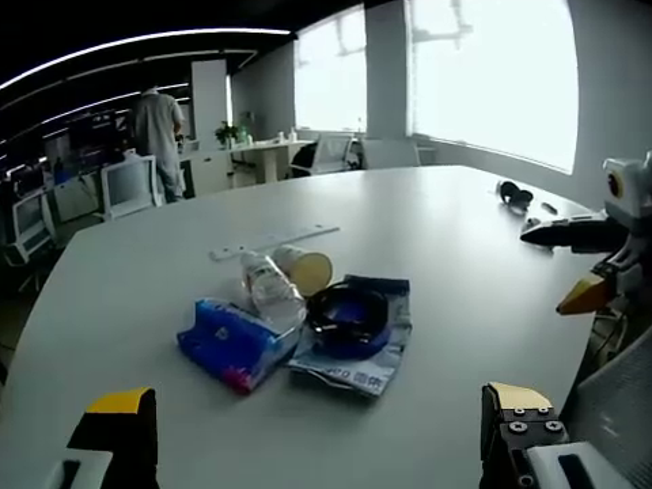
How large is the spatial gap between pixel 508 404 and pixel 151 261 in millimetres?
631

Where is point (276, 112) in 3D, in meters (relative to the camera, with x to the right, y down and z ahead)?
(-0.879, -2.466, 4.888)

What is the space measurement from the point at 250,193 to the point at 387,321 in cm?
80.4

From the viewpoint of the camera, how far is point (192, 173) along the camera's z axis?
112.17 inches

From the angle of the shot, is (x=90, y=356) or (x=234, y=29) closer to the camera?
(x=90, y=356)

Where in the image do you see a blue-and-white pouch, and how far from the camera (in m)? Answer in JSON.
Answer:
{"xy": [371, 360], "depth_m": 0.295}

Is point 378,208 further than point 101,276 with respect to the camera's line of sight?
Yes

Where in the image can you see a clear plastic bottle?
[269, 287]

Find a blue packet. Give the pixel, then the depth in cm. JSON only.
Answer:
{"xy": [231, 341], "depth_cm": 29.9}

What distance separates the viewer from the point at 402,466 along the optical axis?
7.15 inches

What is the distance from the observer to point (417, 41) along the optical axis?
7.735ft

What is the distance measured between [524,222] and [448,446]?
2.789 ft

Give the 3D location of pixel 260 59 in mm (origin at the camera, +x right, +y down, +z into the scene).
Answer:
(-1266, -3818, 4890)

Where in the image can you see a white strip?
(273, 239)

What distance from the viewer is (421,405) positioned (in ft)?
0.792

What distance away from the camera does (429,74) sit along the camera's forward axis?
94.62 inches

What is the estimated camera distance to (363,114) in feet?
10.884

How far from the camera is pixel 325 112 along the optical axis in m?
3.883

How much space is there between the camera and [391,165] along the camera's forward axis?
1707 millimetres

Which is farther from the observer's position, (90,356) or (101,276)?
(101,276)

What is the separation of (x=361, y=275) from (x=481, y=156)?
7.603 feet

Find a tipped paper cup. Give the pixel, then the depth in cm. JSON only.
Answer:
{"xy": [306, 268], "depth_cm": 40.0}
